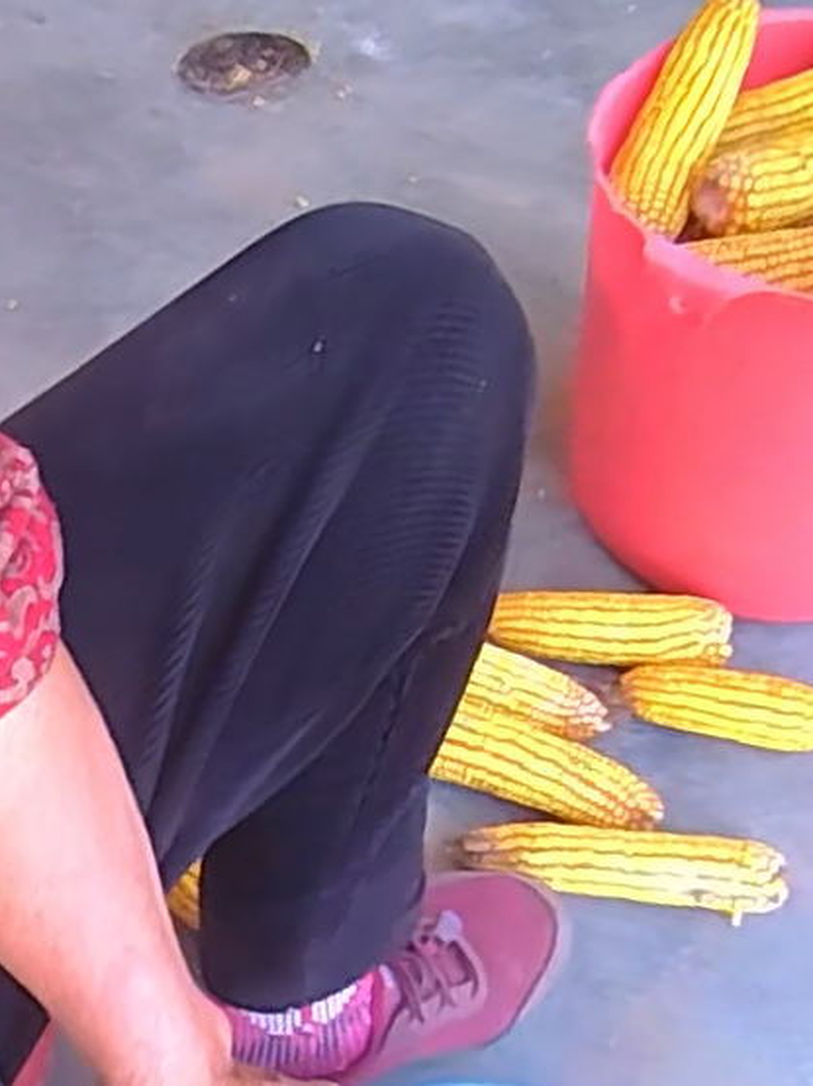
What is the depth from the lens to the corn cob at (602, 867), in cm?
70.5
